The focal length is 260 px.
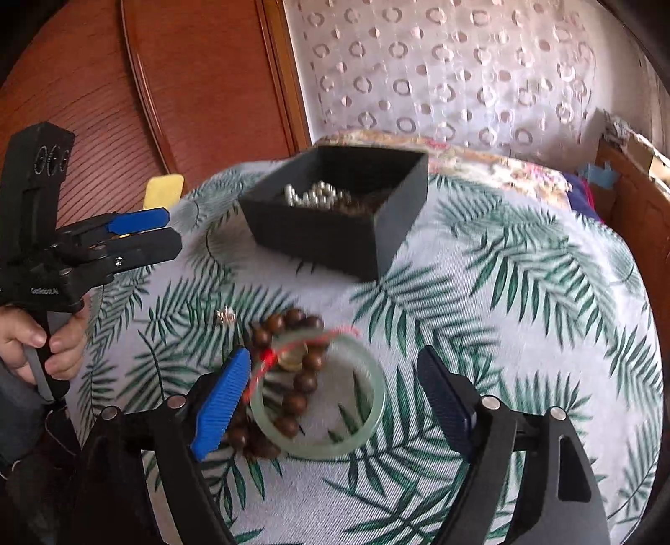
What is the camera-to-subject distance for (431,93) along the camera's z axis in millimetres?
1411

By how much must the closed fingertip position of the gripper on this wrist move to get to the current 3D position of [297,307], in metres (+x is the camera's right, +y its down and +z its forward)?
(-0.027, -0.019, 0.053)

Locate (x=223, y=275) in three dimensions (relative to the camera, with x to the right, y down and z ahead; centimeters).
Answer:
(-10.1, -0.7, 22.2)

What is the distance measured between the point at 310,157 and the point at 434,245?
161mm

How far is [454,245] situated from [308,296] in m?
0.13

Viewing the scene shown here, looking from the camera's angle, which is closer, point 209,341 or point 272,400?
point 272,400

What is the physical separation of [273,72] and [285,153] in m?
0.47

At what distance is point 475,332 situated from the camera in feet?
0.47

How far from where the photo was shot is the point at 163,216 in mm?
192

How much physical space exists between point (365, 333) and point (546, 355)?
0.12 m

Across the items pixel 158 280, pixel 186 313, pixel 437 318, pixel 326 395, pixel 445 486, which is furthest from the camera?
pixel 158 280

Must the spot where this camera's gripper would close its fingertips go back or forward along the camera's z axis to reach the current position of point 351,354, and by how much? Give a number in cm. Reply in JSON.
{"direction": "forward", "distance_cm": 2.1}

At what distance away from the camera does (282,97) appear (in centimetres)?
107.3

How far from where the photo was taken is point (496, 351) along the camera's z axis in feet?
0.43

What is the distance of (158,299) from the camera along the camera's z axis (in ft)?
0.71

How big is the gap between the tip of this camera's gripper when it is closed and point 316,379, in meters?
0.03

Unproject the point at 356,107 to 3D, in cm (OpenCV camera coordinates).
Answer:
(18.8, -145.1, 177.1)

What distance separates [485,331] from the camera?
0.465ft

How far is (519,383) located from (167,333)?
0.855 ft

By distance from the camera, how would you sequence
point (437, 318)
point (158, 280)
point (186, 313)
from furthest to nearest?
point (158, 280), point (186, 313), point (437, 318)

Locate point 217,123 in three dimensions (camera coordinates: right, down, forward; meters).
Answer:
(-0.482, -0.659, 0.842)

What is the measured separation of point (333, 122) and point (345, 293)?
227.2 cm

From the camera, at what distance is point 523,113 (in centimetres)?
114.0

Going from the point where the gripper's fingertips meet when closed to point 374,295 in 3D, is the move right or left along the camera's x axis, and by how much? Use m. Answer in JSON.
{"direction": "right", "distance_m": 0.027}

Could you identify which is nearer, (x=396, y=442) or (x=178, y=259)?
(x=396, y=442)

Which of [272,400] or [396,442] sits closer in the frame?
[396,442]

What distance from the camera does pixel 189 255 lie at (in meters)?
0.26
